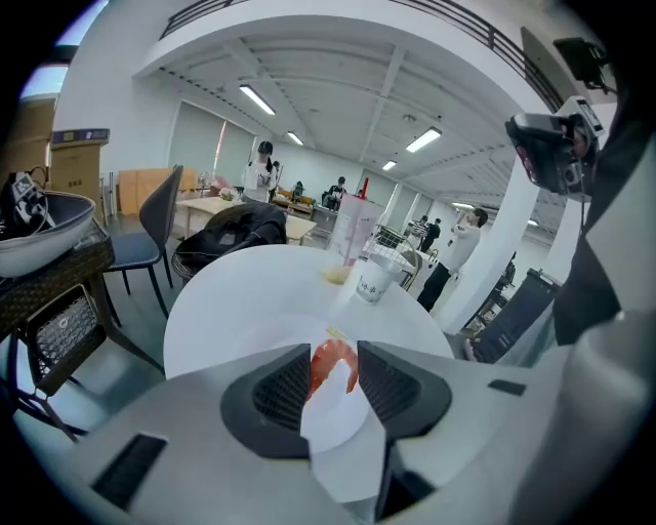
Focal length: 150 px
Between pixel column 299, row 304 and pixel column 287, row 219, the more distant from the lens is pixel column 287, row 219.
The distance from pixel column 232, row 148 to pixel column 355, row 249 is 552.4 cm.
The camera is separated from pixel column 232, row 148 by 345.9 cm.
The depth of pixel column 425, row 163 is 320.3 cm.
